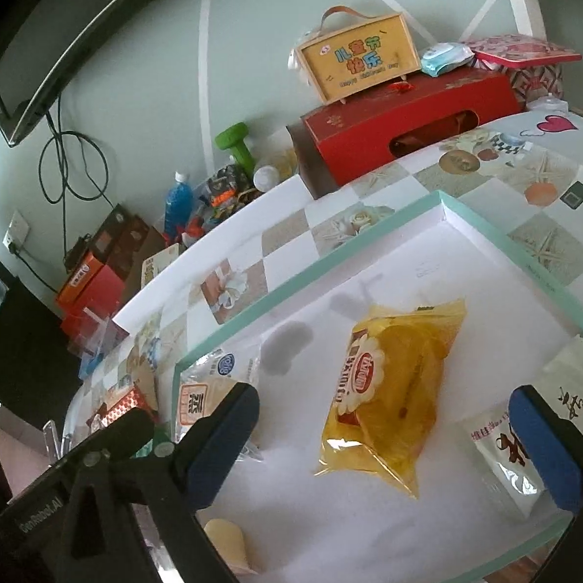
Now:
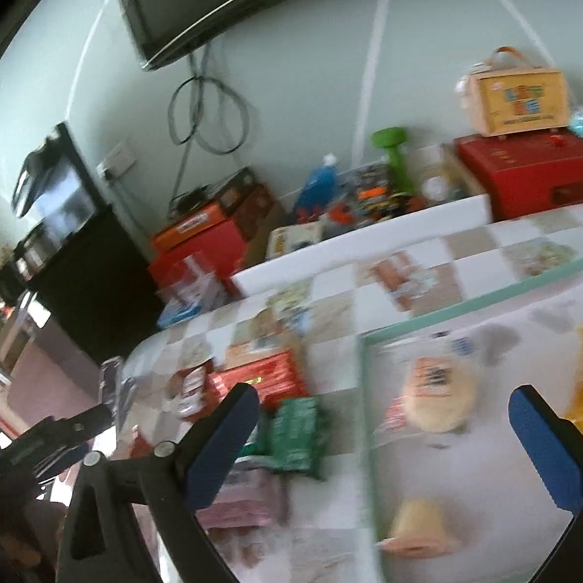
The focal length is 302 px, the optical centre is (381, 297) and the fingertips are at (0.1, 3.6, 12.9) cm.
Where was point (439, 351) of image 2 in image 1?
[208, 372]
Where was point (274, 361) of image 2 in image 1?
[127, 399]
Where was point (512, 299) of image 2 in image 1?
[304, 290]
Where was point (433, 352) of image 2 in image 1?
[204, 375]
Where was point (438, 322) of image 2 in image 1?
[232, 335]
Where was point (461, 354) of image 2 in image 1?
[225, 372]
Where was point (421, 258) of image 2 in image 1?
[239, 262]
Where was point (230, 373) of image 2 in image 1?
[109, 414]
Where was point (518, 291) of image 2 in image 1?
[306, 280]
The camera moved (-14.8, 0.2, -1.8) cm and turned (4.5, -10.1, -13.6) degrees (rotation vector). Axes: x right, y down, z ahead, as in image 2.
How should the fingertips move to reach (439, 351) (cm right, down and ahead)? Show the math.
In image 1: (208, 372)
Lens distortion: too large to triangulate
Estimated depth ≈ 21.9 cm
Right of the camera = (x - centre x) · depth / focal length = (439 - 381) · 21.9 / 302 = 4.2 cm
Down from the camera = (y - centre y) · depth / focal length = (351 - 297) · 21.9 / 302 = 3.9 cm
Offset = (right, down, depth) - fingertips = (4.2, 3.9, 21.9) - (0.1, 3.6, 12.9) = (4.1, 0.3, 9.0) cm
Would closing now pinch that exact spot? no
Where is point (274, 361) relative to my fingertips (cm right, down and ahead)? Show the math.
In image 1: (127, 399)
Lens distortion: too large to triangulate
Estimated depth ≈ 28.8 cm
Right of the camera ≈ -10.9 cm
Down from the camera ≈ 6.6 cm
Offset = (right, down, depth) - fingertips = (-10.9, 6.6, 28.8) - (0.1, 3.6, 12.9) = (-11.0, 3.0, 15.9) cm
Would closing now pinch that exact spot? no
